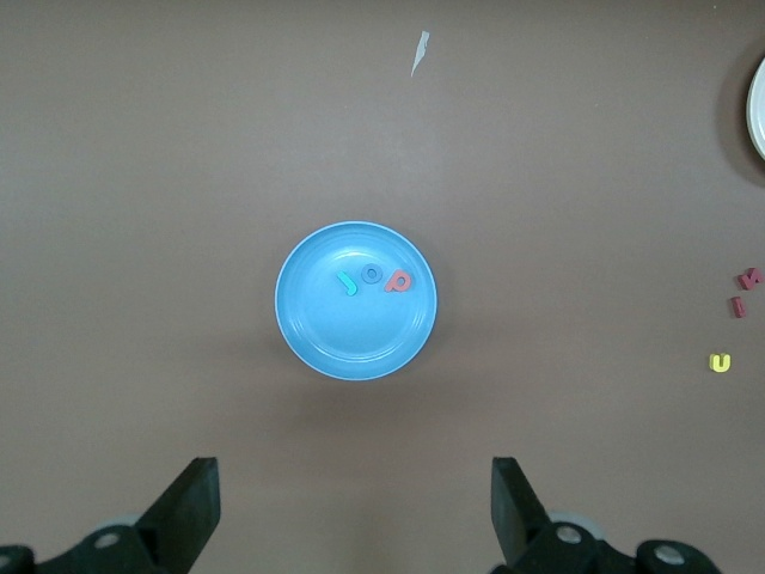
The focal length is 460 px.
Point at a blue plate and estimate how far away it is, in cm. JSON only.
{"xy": [356, 301], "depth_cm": 58.3}
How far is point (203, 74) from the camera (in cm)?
54.9
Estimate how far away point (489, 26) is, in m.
0.555
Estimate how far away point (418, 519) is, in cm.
63.2
